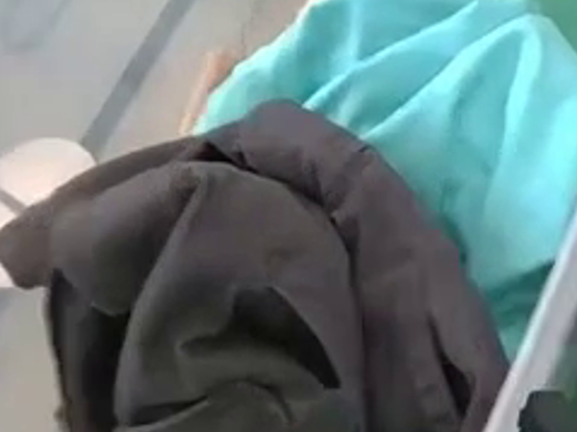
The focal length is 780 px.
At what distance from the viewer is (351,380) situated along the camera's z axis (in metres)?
0.317

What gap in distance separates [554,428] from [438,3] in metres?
0.337

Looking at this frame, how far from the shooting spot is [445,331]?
302 mm

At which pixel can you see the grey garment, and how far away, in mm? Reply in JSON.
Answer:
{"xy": [242, 302], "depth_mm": 308}

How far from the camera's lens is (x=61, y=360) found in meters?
0.354

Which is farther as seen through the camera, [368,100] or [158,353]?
[368,100]

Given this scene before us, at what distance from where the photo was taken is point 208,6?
20.35 inches

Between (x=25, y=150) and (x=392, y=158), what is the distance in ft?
0.661

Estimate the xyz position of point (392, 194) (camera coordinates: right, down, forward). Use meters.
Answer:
(0.044, -0.009, 0.325)

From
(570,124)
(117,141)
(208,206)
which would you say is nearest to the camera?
(208,206)

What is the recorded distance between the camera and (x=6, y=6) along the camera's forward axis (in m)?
0.425

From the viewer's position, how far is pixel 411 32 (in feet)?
1.287

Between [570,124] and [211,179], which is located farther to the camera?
[570,124]

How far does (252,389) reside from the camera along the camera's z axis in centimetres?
32.3

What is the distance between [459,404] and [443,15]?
0.648ft

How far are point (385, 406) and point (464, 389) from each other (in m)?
0.036

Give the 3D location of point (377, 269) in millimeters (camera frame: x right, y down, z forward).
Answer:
(37, 22, 321)

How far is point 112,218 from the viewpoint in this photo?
1.018 feet
